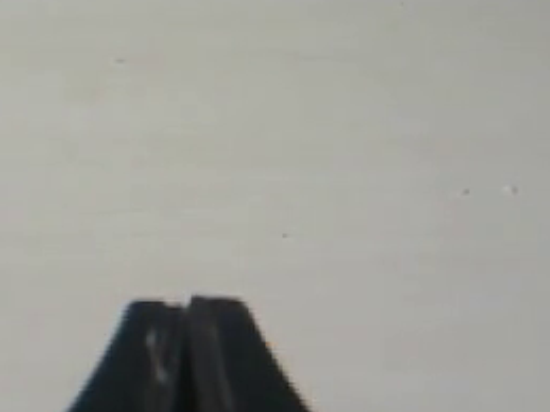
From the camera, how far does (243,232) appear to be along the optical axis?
40.8cm

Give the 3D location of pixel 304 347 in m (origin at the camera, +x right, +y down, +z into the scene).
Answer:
(0.010, 0.048, 0.365)

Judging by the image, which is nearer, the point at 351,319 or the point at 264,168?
the point at 351,319

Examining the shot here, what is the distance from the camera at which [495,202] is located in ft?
1.419

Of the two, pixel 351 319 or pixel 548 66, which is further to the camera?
pixel 548 66

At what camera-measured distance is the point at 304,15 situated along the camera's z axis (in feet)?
1.786

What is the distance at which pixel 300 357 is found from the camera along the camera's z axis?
362 mm

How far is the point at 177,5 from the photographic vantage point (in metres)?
0.546

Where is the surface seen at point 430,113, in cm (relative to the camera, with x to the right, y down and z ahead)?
(7.0, -4.2, 47.9)

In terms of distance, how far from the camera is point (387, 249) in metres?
0.407

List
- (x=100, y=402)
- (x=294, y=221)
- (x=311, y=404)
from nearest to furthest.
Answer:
(x=100, y=402), (x=311, y=404), (x=294, y=221)

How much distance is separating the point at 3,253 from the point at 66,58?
0.461 ft

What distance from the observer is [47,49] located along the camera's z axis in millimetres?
503

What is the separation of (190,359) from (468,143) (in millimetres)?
376

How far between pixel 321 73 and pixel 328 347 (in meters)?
0.175

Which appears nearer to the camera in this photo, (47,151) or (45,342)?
(45,342)

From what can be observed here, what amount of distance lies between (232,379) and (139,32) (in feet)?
1.449

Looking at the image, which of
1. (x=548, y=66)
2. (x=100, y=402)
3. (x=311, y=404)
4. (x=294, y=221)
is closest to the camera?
(x=100, y=402)

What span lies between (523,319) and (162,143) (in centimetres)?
16.5

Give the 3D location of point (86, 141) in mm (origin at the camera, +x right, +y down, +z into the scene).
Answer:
(-82, -28, 447)

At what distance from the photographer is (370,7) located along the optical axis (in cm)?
55.4

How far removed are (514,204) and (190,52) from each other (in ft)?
0.574

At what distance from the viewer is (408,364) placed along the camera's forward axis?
1.191 ft
